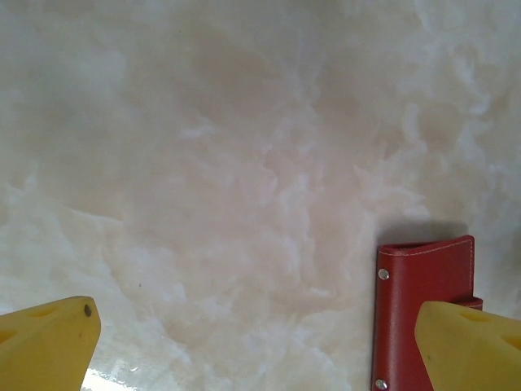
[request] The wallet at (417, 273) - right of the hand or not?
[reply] yes
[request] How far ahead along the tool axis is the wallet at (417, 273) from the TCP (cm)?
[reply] 8.7
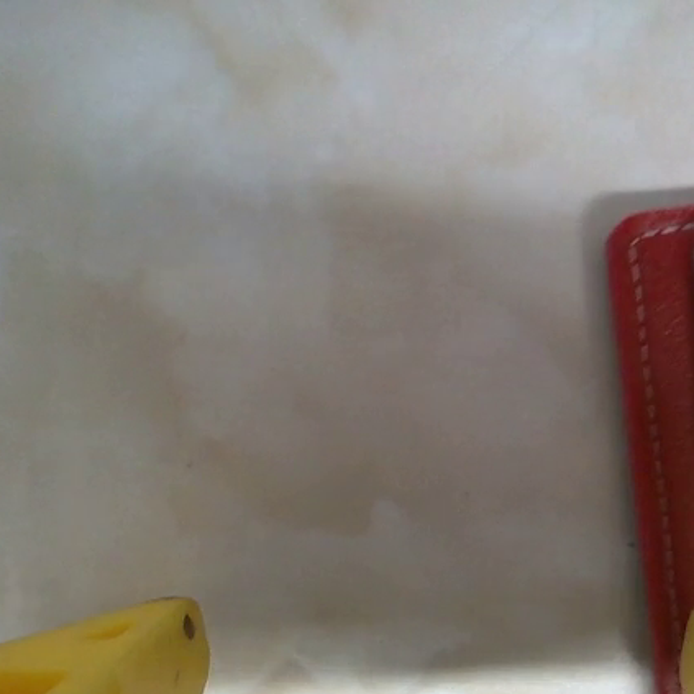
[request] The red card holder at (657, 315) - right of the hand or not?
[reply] yes
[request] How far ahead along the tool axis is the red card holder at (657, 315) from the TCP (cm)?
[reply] 2.6
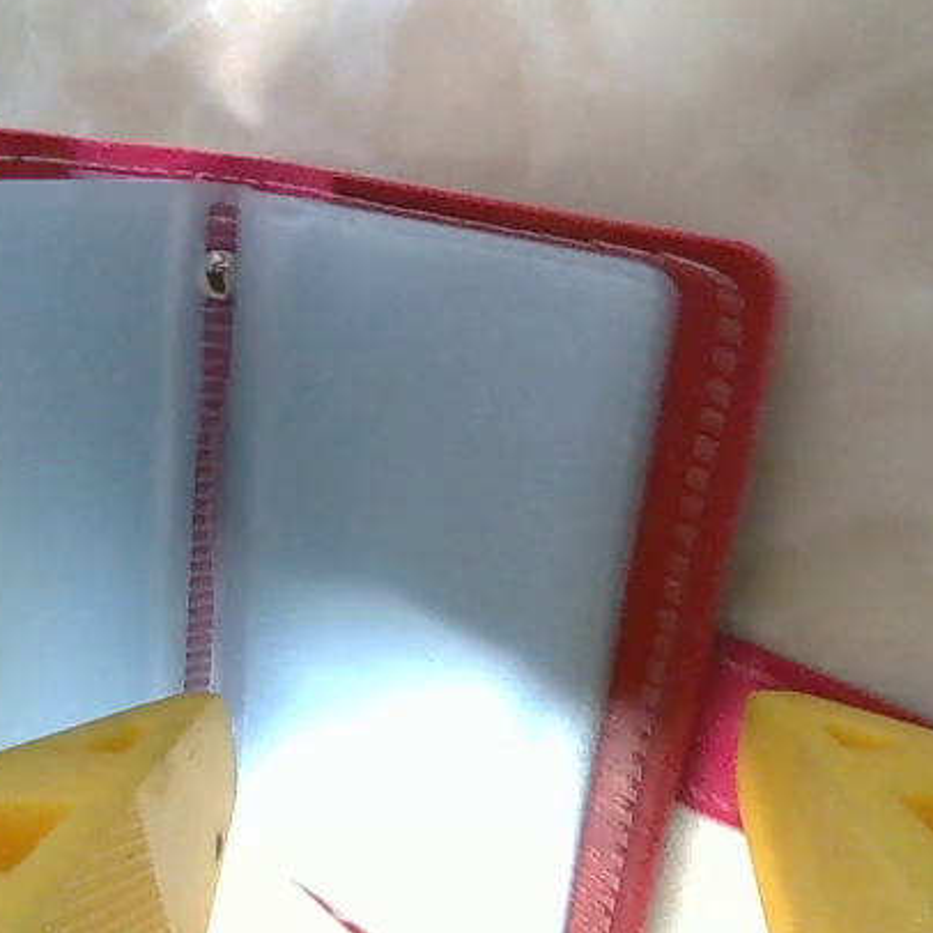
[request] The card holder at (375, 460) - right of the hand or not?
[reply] no
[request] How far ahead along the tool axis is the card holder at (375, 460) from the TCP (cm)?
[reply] 2.7
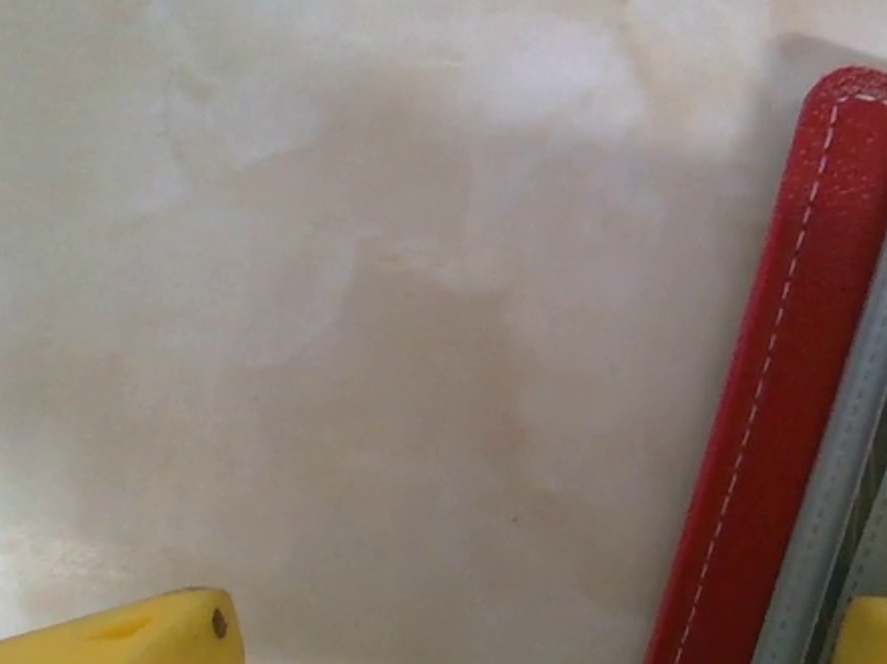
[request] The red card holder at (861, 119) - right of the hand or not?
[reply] yes
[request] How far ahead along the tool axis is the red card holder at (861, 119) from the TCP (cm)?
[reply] 2.2
